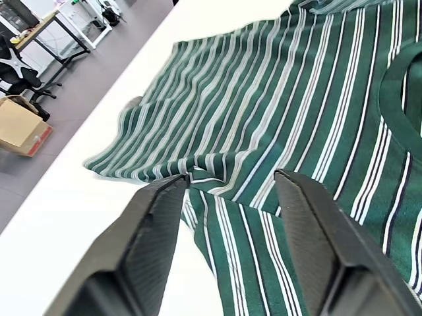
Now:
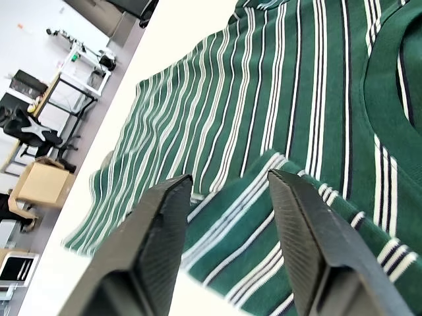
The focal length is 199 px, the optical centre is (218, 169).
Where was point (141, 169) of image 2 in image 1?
[177, 115]
